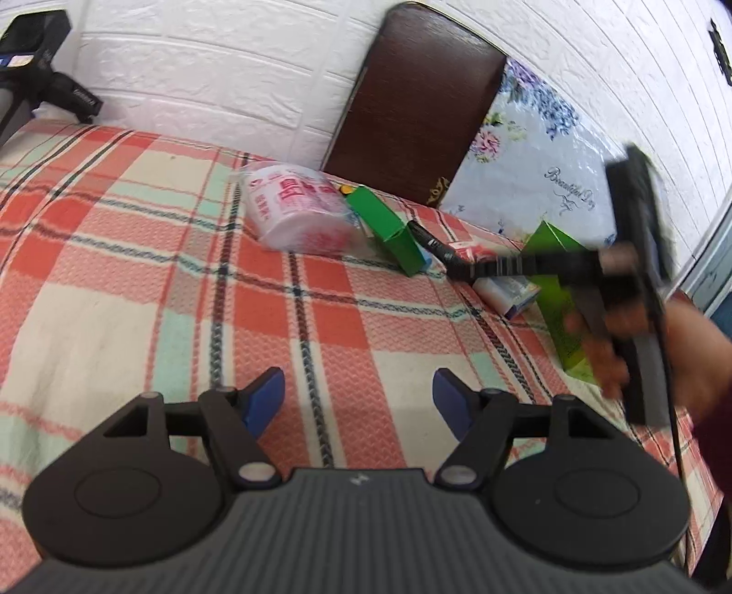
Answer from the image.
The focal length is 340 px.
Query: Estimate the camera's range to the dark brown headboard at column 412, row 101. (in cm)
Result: Roughly 36.6 cm from the viewpoint.
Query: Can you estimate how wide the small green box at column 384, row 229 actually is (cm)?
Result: Approximately 2.4 cm.
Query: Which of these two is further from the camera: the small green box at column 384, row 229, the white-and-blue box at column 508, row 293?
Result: Probably the white-and-blue box.
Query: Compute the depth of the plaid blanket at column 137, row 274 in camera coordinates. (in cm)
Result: Estimated at 16.7 cm.
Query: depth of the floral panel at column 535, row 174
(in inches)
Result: About 18.0 in.
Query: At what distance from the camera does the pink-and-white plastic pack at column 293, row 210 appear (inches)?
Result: It's about 9.0 in away.
